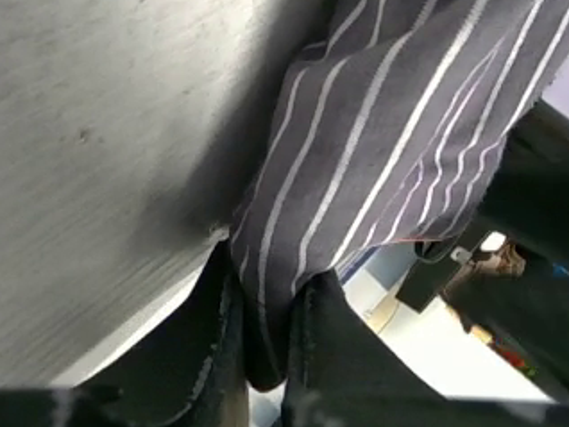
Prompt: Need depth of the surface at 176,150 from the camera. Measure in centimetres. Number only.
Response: 10.2

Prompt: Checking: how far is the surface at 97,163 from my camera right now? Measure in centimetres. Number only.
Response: 8.6

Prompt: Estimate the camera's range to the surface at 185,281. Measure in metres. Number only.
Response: 0.153

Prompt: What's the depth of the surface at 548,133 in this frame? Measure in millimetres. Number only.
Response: 456

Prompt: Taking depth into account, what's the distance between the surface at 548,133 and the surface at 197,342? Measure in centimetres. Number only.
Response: 41.4

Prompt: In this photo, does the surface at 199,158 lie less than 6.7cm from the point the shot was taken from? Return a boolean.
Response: False

